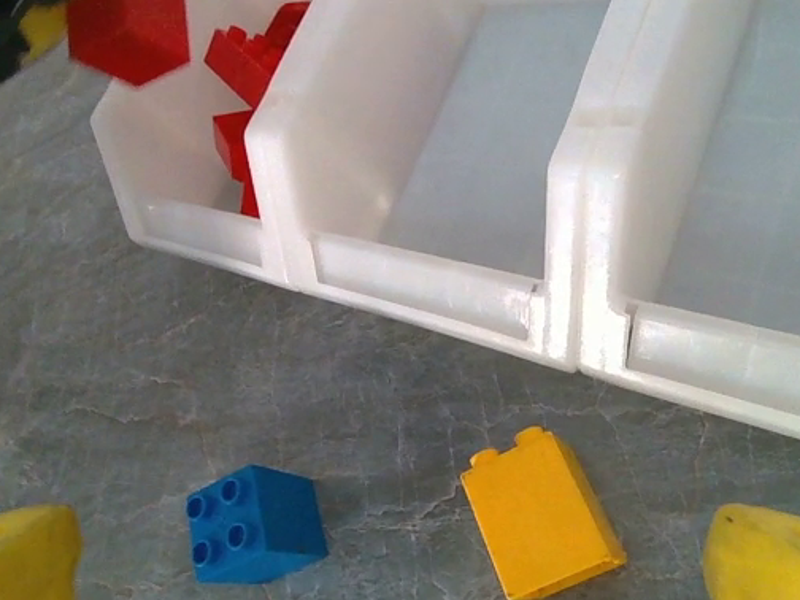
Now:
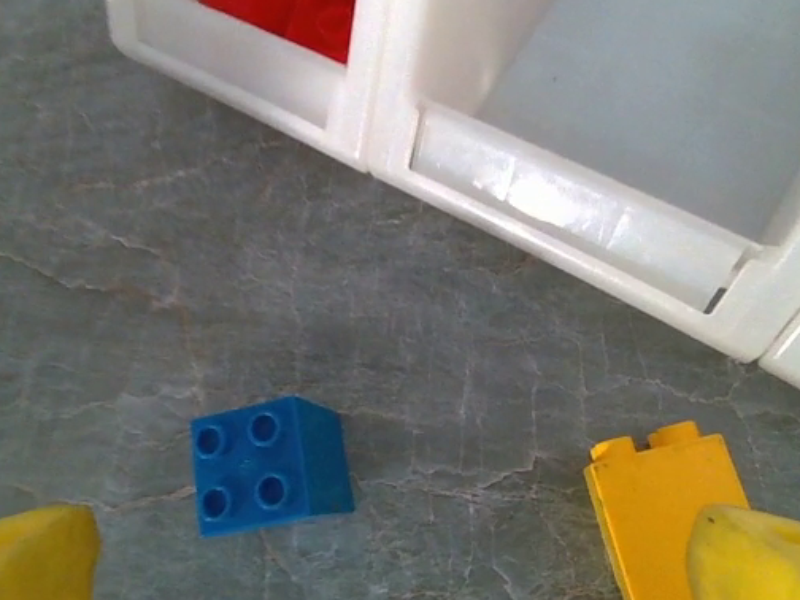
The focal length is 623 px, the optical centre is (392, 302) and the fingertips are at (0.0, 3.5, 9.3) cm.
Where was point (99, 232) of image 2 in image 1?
[141, 376]
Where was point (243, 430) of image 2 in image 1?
[217, 495]
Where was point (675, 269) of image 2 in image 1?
[498, 312]
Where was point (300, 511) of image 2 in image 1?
[259, 549]
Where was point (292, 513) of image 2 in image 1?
[253, 551]
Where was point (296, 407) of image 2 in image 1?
[254, 472]
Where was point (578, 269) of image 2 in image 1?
[443, 328]
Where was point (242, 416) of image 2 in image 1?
[216, 485]
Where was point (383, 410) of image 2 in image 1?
[342, 470]
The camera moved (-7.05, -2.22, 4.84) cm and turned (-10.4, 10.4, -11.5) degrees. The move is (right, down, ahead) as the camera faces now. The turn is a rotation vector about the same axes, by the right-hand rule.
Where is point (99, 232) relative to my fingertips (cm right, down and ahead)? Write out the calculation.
Match in image 1: (141, 376)
Lens distortion: small
Corrected for the turn = (141, 376) rotated by (10.4, -10.4, 11.5) degrees = (-2, 196)
Shift in x = -2 - 99 = -101 px
Pixels from centre = -2 - 392 = -394 px
Depth = (focal length × move right - pixels from centre × move ahead) / shift = (623 × (-7.05) - (-394) × 4.84) / (-101) = (-4392.15 - (-1906.96)) / (-101) = -2485.19 / (-101) = 24.6 cm
Right of the camera = (x - centre x) × depth / focal length = (99 - 392) × 24.6 / 623 = -11.6 cm
Down from the camera = (y - centre y) × depth / focal length = (232 - 302) × 24.6 / 623 = -2.8 cm
From the fingertips = (right, down, depth) - fingertips = (-11.6, -2.8, 24.6) - (0.0, 3.5, 9.3) = (-11.6, -6.3, 15.3) cm
Between the fingers? no
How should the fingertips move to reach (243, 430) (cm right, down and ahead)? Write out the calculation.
Match in image 1: (217, 495)
Lens distortion: small
Corrected for the turn = (217, 495) rotated by (10.4, -10.4, 11.5) degrees = (70, 335)
Shift in x = 70 - 243 = -173 px
Pixels from centre = 70 - 392 = -322 px
Depth = (focal length × move right - pixels from centre × move ahead) / shift = (623 × (-7.05) - (-322) × 4.84) / (-173) = (-4392.15 - (-1558.48)) / (-173) = -2833.67 / (-173) = 16.4 cm
Right of the camera = (x - centre x) × depth / focal length = (243 - 392) × 16.4 / 623 = -3.9 cm
Down from the camera = (y - centre y) × depth / focal length = (430 - 302) × 16.4 / 623 = 3.4 cm
From the fingertips = (right, down, depth) - fingertips = (-3.9, 3.4, 16.4) - (0.0, 3.5, 9.3) = (-3.9, -0.1, 7.1) cm
Between the fingers? no
